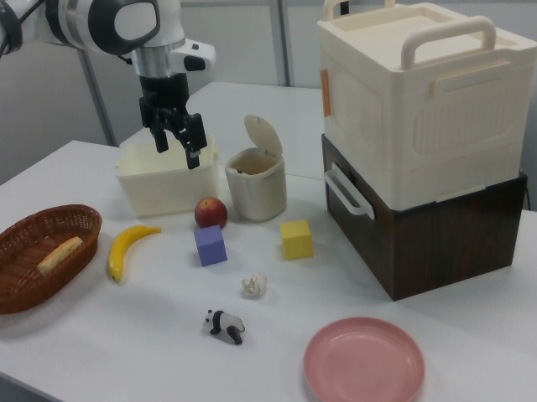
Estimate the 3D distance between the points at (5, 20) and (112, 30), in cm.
14.0
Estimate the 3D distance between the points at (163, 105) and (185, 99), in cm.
4.0
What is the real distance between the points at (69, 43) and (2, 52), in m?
0.086
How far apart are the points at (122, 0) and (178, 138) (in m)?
0.247
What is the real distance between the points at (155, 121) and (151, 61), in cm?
13.1
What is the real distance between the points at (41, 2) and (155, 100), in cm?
20.7
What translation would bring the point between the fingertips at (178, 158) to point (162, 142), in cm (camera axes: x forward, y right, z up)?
1.6, -3.2, 3.0
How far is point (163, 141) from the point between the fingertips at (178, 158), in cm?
4.7
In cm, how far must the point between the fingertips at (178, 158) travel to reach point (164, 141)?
4.8
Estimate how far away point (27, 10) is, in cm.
69.0
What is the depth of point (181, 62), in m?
0.779
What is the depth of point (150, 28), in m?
0.707
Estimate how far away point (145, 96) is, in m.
0.823
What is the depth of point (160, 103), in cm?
81.4
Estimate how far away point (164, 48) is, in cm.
76.2
